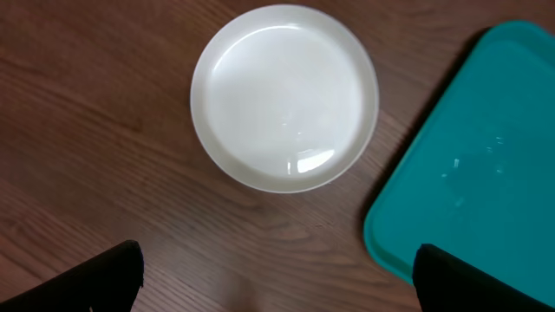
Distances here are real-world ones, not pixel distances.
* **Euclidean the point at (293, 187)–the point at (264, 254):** 87 mm
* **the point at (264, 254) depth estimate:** 312 mm
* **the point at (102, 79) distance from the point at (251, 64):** 157 mm
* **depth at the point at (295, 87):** 295 mm
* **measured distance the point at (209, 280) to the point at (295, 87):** 230 mm
